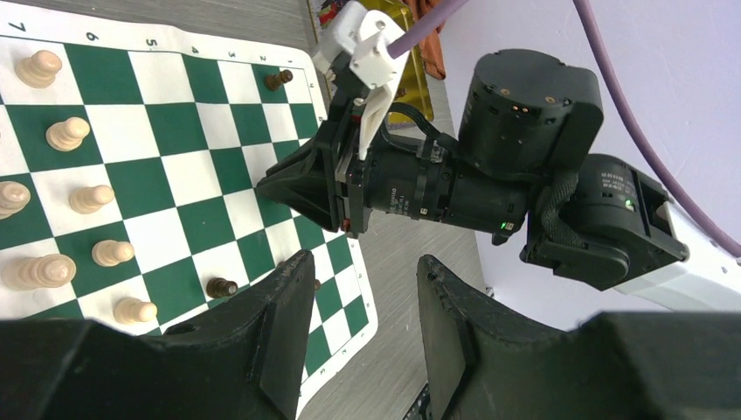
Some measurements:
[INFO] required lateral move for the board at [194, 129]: left
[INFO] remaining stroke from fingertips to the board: 0.155 meters
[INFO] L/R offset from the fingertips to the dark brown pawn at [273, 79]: 0.089 meters left
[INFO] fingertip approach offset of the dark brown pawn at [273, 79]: 0.244 meters
